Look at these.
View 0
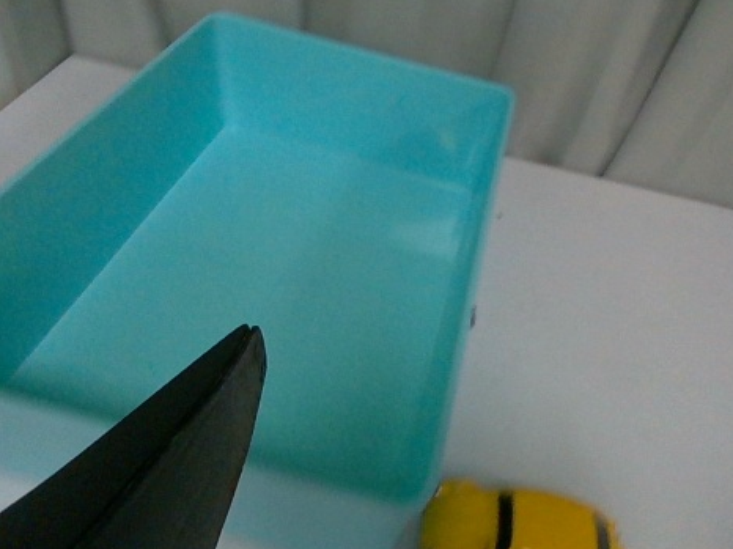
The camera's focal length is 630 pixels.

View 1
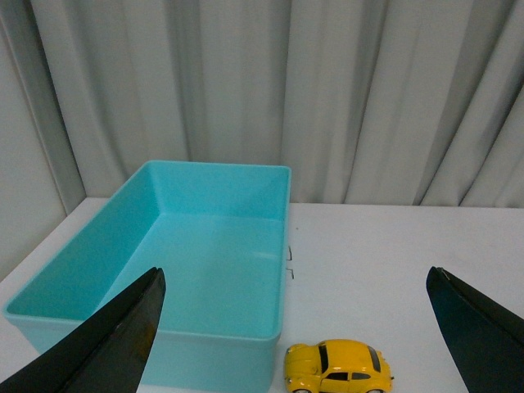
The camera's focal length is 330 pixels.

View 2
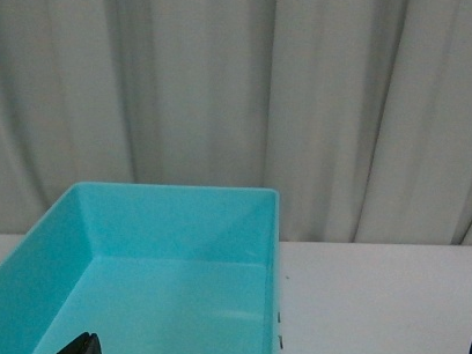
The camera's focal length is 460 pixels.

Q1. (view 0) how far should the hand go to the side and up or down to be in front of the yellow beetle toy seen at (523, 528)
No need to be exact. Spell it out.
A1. Right by twenty-five millimetres, down by two hundred twelve millimetres

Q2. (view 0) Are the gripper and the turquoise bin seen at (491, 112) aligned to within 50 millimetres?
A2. No

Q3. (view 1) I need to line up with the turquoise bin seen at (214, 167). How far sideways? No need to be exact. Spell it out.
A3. Left by eighty-five millimetres

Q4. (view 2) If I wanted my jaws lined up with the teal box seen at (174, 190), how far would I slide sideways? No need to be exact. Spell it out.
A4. Left by seventy-nine millimetres

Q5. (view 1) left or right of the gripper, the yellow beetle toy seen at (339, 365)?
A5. Right

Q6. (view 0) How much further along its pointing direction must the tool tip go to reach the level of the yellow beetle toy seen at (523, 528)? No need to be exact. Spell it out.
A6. One hundred millimetres

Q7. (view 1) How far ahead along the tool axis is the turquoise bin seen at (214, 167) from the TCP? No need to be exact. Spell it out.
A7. Four hundred five millimetres

